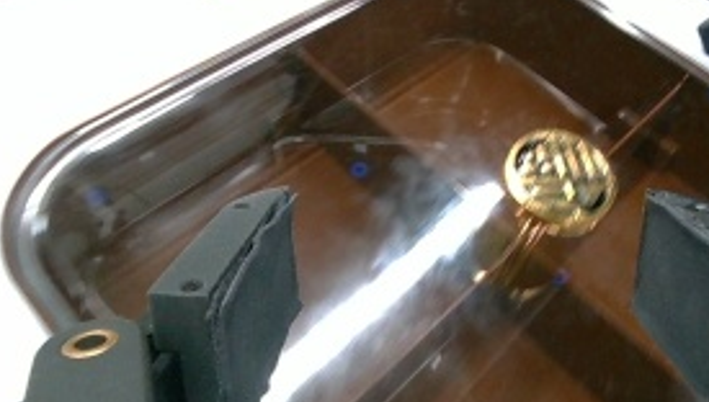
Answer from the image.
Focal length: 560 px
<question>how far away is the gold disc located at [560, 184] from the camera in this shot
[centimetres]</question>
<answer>15.5</answer>
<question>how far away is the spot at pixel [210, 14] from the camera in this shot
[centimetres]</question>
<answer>35.0</answer>
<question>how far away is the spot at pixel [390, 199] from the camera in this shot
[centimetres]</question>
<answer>25.4</answer>
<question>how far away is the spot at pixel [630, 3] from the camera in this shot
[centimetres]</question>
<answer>36.4</answer>
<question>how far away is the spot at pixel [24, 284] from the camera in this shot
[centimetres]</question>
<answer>16.6</answer>
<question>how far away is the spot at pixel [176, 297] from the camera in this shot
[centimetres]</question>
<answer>7.2</answer>
